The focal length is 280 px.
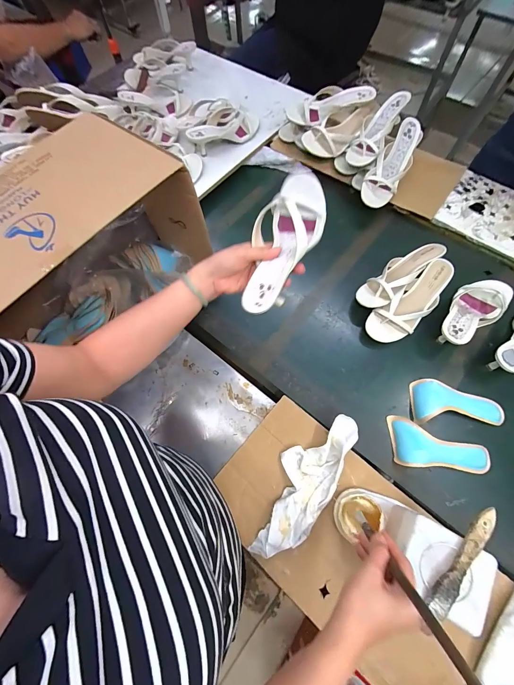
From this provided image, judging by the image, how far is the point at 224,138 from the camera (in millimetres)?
866

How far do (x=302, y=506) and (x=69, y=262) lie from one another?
0.63m

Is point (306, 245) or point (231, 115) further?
point (231, 115)

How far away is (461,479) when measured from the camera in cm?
53.1

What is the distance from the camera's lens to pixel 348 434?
506mm

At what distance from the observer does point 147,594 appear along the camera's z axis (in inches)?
7.58

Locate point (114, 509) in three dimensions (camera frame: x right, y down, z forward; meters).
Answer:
(-0.106, 0.125, 0.212)

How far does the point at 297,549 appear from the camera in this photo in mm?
496

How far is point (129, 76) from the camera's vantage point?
1.10m

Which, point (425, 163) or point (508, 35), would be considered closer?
point (425, 163)

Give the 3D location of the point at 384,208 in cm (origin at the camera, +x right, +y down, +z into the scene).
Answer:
(35.5, -37.5, 79.4)

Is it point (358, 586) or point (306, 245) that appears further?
point (306, 245)

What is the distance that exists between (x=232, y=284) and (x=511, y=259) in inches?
29.74

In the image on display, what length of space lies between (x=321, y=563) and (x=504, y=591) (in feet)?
0.90

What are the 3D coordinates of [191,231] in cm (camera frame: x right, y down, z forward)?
(-13.1, -22.3, 57.0)

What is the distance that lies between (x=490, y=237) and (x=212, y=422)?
0.83 meters

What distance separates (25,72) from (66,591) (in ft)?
4.38

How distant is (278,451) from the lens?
54.1 cm

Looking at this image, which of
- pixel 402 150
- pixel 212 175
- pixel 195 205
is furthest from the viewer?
pixel 212 175

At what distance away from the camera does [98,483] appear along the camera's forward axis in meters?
0.22

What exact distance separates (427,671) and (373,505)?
0.23 metres

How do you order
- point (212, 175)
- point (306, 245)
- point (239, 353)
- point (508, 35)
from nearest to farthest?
1. point (306, 245)
2. point (239, 353)
3. point (212, 175)
4. point (508, 35)

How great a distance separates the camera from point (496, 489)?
1.718 feet
